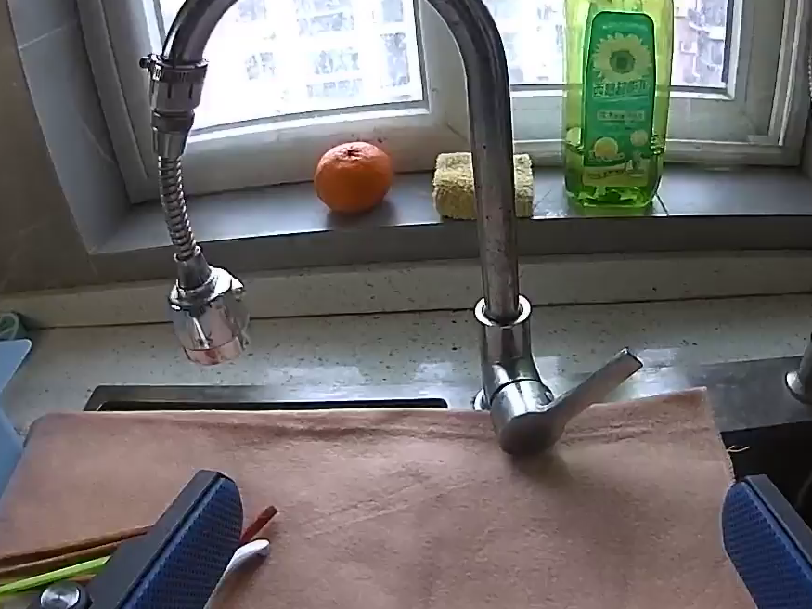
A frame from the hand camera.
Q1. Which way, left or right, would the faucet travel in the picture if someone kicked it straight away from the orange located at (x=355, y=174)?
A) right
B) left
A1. B

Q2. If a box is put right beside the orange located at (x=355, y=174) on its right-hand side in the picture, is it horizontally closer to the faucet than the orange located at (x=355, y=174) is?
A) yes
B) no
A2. B

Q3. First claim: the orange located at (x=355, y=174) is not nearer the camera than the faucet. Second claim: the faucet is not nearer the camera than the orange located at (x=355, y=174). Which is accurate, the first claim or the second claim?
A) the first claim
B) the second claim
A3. A

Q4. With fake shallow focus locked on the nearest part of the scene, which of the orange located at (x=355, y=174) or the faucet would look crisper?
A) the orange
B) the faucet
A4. B

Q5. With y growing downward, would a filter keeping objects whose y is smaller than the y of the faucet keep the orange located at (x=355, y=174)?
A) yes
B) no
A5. A

